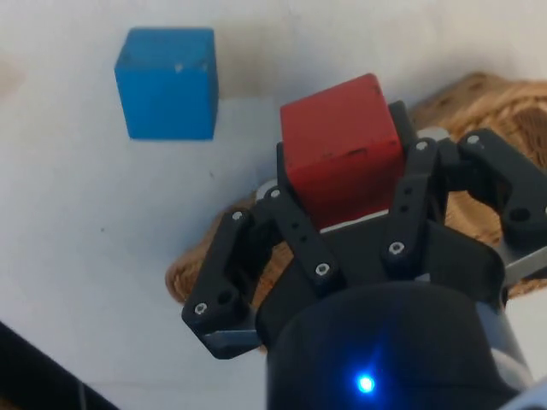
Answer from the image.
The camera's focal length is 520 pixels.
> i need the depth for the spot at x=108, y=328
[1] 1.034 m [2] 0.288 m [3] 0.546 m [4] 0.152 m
3
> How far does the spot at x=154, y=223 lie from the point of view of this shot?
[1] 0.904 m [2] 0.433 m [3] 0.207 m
2
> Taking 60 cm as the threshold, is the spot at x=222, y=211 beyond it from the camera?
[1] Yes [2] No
2
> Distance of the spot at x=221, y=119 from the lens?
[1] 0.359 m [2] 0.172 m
1
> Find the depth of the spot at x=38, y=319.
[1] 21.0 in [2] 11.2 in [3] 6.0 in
1
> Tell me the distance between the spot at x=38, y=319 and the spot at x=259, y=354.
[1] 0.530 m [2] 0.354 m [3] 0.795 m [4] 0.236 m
4
